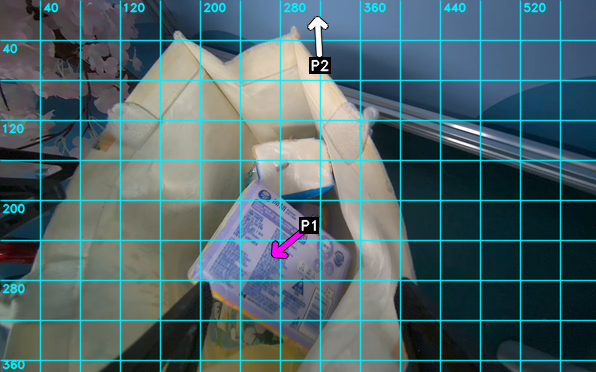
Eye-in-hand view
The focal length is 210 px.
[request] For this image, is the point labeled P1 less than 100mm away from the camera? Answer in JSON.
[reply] {"result": false}
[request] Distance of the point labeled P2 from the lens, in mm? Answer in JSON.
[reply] {"result_mm": 355}
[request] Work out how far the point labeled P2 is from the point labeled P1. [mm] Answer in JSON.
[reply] {"result_mm": 367}
